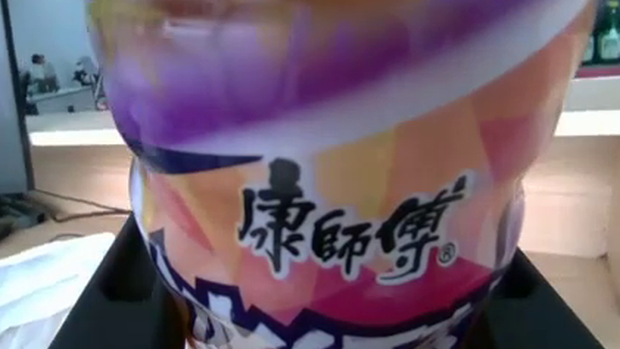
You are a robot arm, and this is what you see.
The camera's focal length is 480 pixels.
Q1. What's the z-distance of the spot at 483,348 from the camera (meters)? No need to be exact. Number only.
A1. 0.08

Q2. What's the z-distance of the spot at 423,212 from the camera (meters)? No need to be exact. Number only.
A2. 0.06

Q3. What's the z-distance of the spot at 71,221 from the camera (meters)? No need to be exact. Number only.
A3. 0.78

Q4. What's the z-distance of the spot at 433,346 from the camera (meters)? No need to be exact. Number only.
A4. 0.08

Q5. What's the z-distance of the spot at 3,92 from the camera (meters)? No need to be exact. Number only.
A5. 0.62

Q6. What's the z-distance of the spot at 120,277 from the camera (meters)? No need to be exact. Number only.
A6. 0.08

